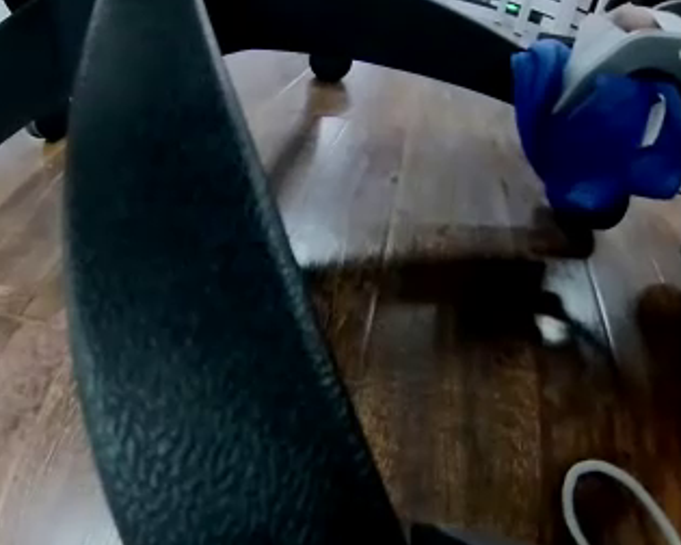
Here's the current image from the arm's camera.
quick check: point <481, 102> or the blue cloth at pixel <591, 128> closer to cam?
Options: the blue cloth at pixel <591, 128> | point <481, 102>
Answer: the blue cloth at pixel <591, 128>
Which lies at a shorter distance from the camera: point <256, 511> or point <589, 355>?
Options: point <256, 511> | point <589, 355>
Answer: point <256, 511>
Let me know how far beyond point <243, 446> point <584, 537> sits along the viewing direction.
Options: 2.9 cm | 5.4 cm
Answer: 2.9 cm
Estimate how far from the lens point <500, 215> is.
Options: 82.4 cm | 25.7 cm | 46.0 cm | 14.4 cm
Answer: 25.7 cm
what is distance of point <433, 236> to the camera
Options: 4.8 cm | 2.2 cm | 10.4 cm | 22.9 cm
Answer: 22.9 cm
